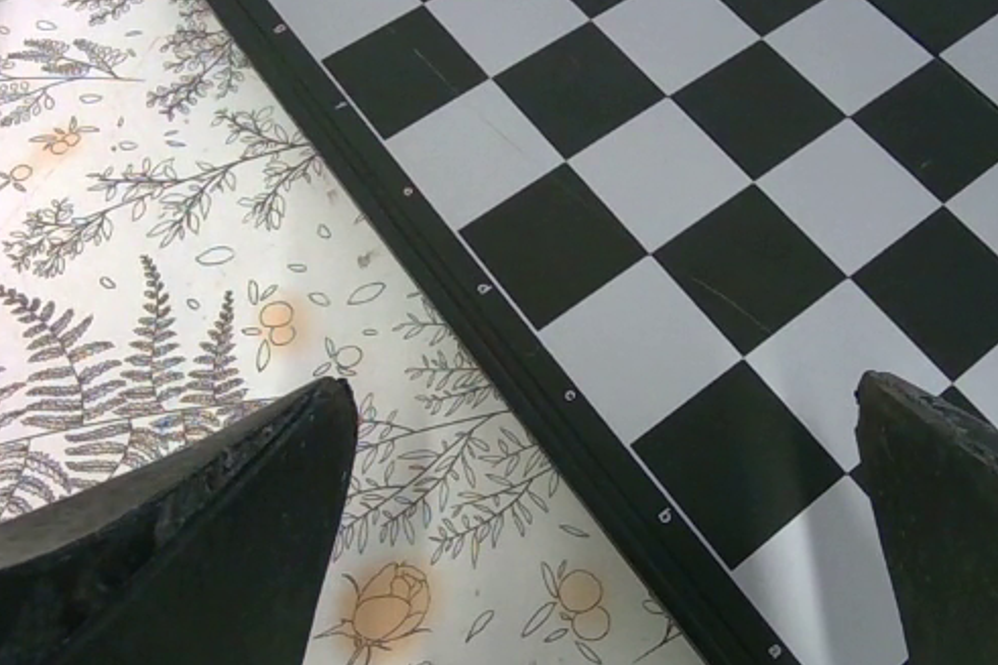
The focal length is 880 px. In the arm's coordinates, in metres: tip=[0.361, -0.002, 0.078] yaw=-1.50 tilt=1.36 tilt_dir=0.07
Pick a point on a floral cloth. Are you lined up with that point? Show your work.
Floral cloth: pixel (100, 263)
Where the gripper would land if lowered straight down: (603, 485)
Offset right in the image: about -0.141 m
Offset up in the image: about 0.067 m
Image right, in the arm's axes = (cos(yaw), sin(yaw)) = (cos(-1.50), sin(-1.50)) = (0.071, -0.997)
Image up, in the arm's axes = (-sin(yaw), cos(yaw)) = (0.997, 0.071)
Move = offset right * image right + offset up * image up = -0.141 * (0.071, -0.997) + 0.067 * (0.997, 0.071) = (0.057, 0.145) m
New position = tip + move = (0.361, -0.002) + (0.057, 0.145) = (0.418, 0.143) m
Length of the move = sqrt(0.057^2 + 0.145^2) = 0.156 m
Lined up (within 0.02 m)? 0.156 >= 0.02, so no
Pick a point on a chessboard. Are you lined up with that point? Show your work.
Chessboard: pixel (799, 86)
Where the gripper would land if lowered straight down: (603, 485)
Offset right in the image: about 0.055 m
Offset up in the image: about 0.114 m
Image right, in the arm's axes = (cos(yaw), sin(yaw)) = (cos(-1.50), sin(-1.50)) = (0.071, -0.997)
Image up, in the arm's axes = (-sin(yaw), cos(yaw)) = (0.997, 0.071)
Move = offset right * image right + offset up * image up = 0.055 * (0.071, -0.997) + 0.114 * (0.997, 0.071) = (0.118, -0.047) m
New position = tip + move = (0.361, -0.002) + (0.118, -0.047) = (0.479, -0.049) m
Length of the move = sqrt(0.118^2 + (-0.047)^2) = 0.127 m
Lined up (within 0.02 m)? 0.127 >= 0.02, so no
